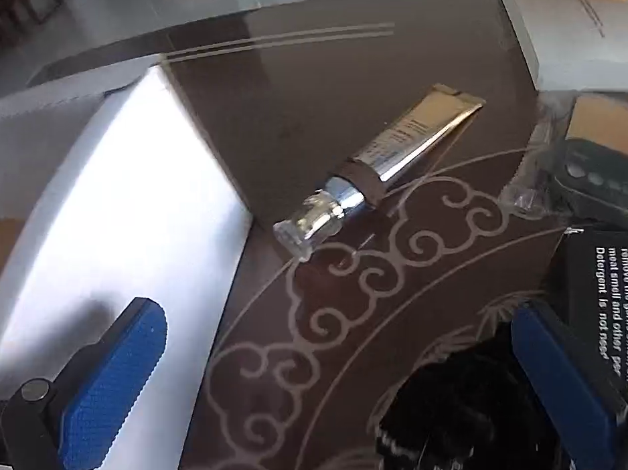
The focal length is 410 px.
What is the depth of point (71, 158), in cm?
12.8
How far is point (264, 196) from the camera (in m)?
0.241
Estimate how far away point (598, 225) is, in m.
0.175
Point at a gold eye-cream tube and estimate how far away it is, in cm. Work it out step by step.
Position in the image: (363, 177)
Opposite edges: (363, 149), (391, 182)
Apparent size = sqrt((391 - 363)**2 + (182 - 149)**2) = 43 px
True size ~ 2.3 cm
Distance = focal length * true size / apparent size = 410 * 2.3 / 43 = 21.9 cm
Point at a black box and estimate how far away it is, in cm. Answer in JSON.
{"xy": [627, 292], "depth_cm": 12.4}
